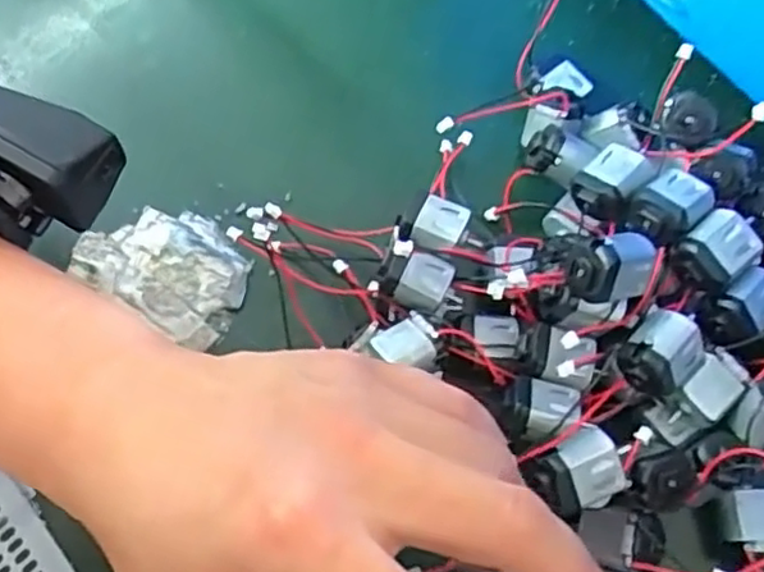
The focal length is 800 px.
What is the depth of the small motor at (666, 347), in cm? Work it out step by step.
Edges: (691, 319), (633, 387)
Real size: about 2.7 cm
Size in the image = sqrt((691 - 633)^2 + (387 - 319)^2) = 89 px
Distance = focal length * real size / size in the image = 800 * 2.7 / 89 = 24.3 cm
